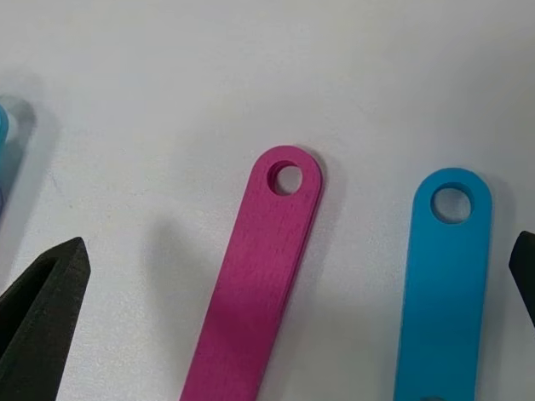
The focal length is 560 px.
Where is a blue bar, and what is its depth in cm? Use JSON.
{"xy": [437, 331], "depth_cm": 13.0}
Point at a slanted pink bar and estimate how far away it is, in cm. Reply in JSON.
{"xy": [237, 339], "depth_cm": 14.2}
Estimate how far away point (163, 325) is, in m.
0.153
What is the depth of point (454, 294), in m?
0.130
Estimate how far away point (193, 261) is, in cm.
15.2
